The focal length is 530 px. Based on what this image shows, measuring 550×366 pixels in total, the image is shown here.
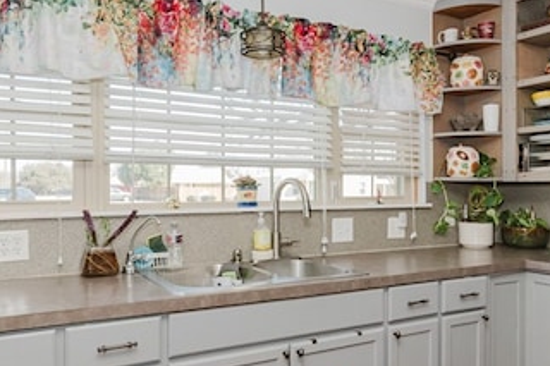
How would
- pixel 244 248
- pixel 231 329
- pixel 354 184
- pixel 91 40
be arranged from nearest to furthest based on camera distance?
pixel 231 329, pixel 91 40, pixel 244 248, pixel 354 184

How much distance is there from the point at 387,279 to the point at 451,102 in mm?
1634

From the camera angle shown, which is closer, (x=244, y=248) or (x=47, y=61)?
(x=47, y=61)

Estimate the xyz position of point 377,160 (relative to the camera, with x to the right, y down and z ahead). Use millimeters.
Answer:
(607, -130, 3154)

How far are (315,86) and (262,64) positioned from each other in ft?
1.07

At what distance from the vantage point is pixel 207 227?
253 cm

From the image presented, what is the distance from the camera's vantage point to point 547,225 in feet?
10.4

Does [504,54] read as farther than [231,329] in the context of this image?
Yes

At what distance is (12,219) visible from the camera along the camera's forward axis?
6.90 feet

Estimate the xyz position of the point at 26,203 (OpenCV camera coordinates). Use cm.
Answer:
(-104, 9, 221)

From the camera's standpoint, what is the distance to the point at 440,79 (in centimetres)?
324

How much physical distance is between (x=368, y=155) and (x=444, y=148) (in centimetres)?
58

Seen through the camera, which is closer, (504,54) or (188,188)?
(188,188)

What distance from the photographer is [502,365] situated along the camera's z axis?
2.63 metres

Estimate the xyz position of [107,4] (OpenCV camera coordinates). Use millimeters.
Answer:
(-710, -755, 2259)

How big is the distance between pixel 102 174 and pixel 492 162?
2256 mm

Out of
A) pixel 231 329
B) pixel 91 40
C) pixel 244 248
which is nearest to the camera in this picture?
pixel 231 329

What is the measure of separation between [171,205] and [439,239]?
1.76 meters

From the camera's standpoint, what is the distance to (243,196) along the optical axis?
8.78 feet

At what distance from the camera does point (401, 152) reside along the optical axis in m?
3.26

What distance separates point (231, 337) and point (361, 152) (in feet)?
5.15

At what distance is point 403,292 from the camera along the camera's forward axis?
7.57 feet

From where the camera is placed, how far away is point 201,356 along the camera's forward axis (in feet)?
6.02
